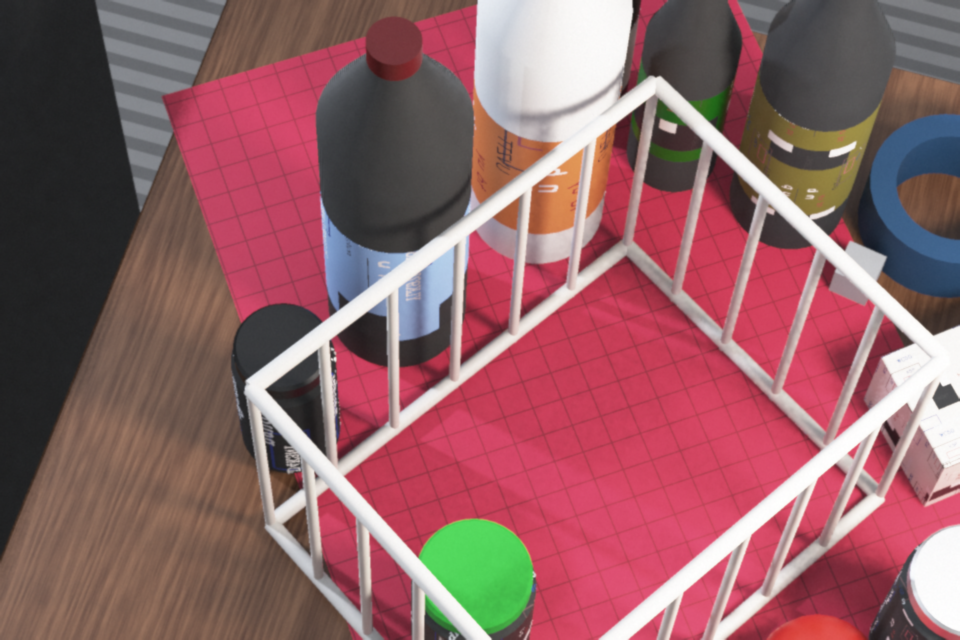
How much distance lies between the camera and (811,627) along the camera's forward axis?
136.7 centimetres

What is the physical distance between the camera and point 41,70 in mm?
1774

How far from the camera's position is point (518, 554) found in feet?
4.377

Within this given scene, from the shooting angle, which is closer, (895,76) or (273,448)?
(273,448)

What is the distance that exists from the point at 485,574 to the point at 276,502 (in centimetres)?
18.7

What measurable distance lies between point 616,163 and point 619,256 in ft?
0.245

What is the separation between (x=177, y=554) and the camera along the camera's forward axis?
1.445m

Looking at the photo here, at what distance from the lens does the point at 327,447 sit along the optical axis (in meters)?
1.418

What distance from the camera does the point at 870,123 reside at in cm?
143.3

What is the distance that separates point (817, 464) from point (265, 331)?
0.333 metres

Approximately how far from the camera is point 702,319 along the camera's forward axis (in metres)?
1.511

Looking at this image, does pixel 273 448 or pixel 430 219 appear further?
pixel 273 448

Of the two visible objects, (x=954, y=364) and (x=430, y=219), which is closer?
(x=430, y=219)

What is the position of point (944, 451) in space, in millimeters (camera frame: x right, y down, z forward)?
(277, 78, 1417)

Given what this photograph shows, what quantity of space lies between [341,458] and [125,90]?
1009mm

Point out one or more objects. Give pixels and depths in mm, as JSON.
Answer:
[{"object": "bottle", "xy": [393, 187], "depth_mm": 1294}, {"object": "jar", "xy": [480, 580], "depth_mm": 1327}]

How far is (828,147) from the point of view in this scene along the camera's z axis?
1430 mm

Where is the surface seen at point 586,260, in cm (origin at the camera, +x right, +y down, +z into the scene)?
(6.9, -3.9, 154.0)
